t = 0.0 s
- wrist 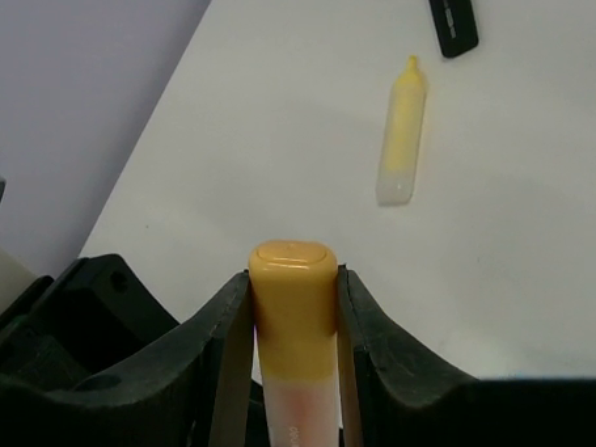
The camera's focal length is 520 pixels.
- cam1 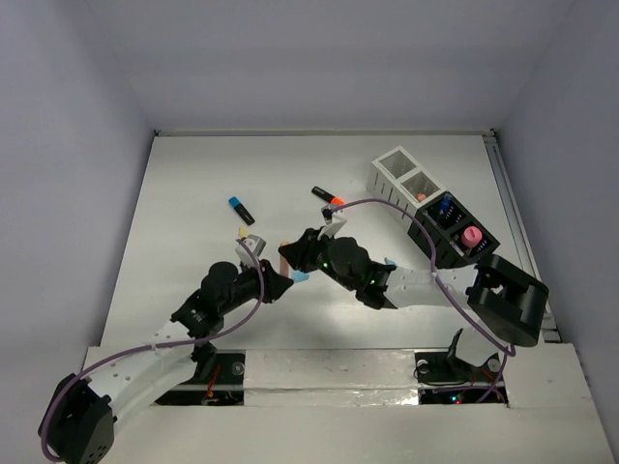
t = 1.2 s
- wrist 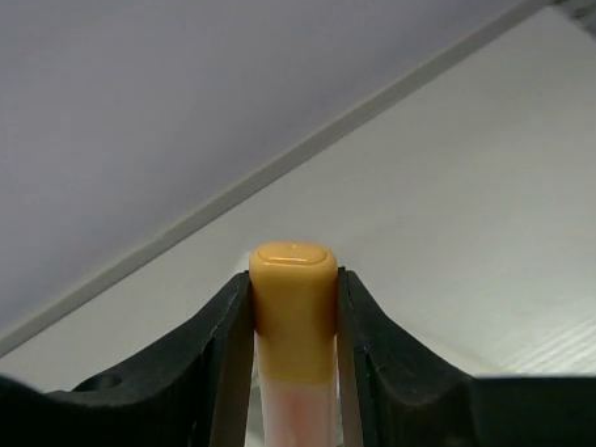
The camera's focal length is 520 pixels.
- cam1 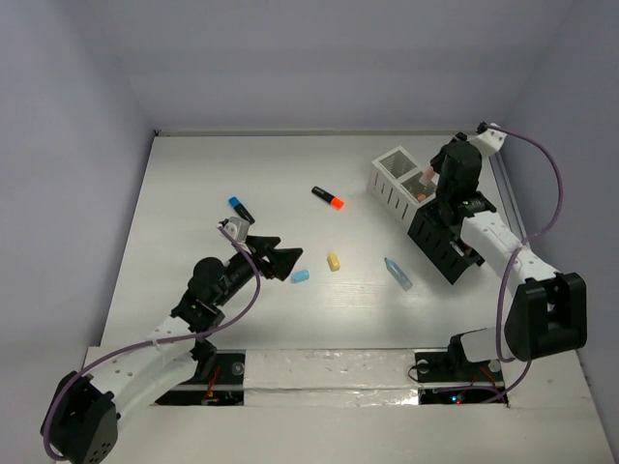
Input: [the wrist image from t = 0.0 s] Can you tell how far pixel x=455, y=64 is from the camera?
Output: 32.2 centimetres
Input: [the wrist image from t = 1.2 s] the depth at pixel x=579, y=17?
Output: 47.1 centimetres
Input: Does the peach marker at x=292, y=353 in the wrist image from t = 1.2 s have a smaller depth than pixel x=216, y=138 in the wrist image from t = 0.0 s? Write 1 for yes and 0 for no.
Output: 1
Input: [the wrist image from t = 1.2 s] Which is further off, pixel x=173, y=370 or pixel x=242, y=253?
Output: Pixel x=242, y=253
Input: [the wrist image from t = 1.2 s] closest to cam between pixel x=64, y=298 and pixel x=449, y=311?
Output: Pixel x=449, y=311
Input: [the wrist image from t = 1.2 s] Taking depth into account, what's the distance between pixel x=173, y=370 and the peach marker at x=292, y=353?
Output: 6.8 centimetres
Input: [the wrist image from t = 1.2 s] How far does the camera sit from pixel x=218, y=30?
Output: 44.2 centimetres
